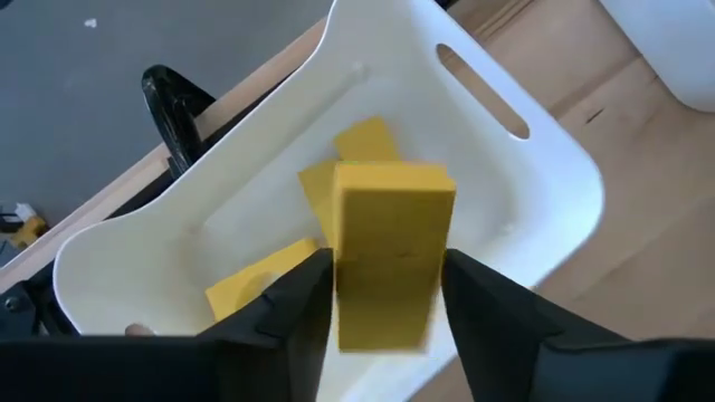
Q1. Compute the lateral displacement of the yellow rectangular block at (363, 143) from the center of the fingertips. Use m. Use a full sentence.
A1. The horizontal offset in the image from the tool tip to the yellow rectangular block at (363, 143) is 0.009 metres left.

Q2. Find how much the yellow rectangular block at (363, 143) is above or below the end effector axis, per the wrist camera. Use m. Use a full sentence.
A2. To bring the jaws onto the yellow rectangular block at (363, 143) vertically in the wrist view, the gripper should travel 0.017 metres up.

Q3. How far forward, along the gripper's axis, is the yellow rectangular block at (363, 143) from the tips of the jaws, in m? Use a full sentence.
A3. Counting only the direction the gripper points, the yellow rectangular block at (363, 143) is ahead of the jaw tips by 0.111 metres.

